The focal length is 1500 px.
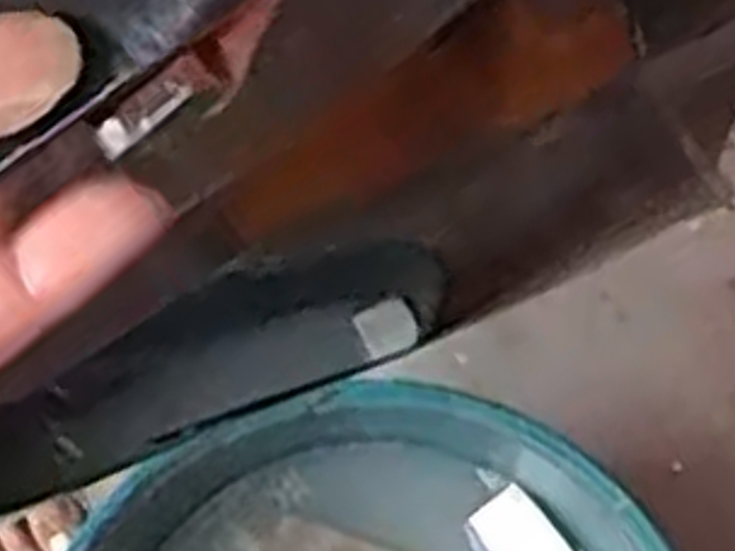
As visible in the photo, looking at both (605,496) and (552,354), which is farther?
(552,354)

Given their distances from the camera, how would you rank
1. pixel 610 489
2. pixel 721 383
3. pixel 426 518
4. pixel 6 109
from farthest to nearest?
1. pixel 721 383
2. pixel 426 518
3. pixel 610 489
4. pixel 6 109

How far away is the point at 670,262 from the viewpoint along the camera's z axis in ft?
3.425

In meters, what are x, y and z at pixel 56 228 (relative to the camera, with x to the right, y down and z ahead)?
(-0.050, -0.008, 0.245)

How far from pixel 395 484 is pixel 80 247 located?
1.950ft

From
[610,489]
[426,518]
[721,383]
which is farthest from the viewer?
[721,383]

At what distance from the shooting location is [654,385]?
1026 mm

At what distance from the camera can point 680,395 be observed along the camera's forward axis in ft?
3.357

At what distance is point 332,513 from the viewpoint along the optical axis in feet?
2.698

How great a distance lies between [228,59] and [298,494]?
59.3cm

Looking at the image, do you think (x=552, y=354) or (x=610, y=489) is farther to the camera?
(x=552, y=354)

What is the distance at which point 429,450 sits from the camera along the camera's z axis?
82.6 centimetres

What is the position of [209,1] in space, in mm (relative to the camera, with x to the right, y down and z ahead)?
(-25, -44, 239)

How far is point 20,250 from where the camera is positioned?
24.5 centimetres

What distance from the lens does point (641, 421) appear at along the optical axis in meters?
1.025

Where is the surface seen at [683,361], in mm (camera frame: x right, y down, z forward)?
(215, 58, 1026)

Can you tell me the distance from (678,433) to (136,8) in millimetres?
831

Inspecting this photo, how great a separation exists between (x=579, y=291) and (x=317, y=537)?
0.311 m

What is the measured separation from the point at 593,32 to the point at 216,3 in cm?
28.2

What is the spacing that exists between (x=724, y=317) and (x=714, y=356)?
0.094 ft

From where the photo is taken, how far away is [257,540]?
0.818m

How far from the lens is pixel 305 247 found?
0.647m
